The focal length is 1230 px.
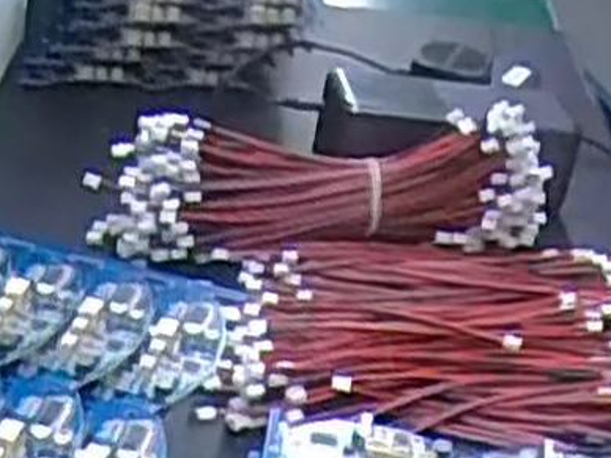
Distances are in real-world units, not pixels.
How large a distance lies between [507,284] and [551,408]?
0.080 meters

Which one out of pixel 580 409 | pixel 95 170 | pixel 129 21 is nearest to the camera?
pixel 580 409

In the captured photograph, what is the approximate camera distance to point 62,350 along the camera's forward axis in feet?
1.297

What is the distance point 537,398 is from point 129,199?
0.198 meters

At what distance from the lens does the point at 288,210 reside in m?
0.561

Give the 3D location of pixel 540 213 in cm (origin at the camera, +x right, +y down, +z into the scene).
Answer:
(11.5, -0.8, 60.1)

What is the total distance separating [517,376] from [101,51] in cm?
30.4

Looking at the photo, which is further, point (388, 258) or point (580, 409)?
point (388, 258)

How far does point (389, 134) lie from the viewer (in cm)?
60.8

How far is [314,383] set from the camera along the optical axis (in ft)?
1.594

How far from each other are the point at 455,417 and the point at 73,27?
0.313 meters

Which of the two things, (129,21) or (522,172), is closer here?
(522,172)

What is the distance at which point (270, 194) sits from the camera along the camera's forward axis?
558 mm

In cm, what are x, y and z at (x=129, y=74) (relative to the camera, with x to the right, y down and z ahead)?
(-10.0, -8.8, 70.1)

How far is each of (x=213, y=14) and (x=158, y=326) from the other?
30.8 cm

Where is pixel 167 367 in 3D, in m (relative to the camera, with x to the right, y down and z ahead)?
(-0.044, 0.044, 0.393)

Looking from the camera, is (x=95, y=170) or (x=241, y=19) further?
(x=241, y=19)

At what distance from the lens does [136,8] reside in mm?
661

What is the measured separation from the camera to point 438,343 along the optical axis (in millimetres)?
523

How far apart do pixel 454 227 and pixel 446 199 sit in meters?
0.016

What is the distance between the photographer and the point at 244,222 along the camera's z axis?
0.555 m

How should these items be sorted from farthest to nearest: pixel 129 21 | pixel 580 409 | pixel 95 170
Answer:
pixel 129 21 > pixel 95 170 > pixel 580 409

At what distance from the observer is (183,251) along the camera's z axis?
0.551 meters
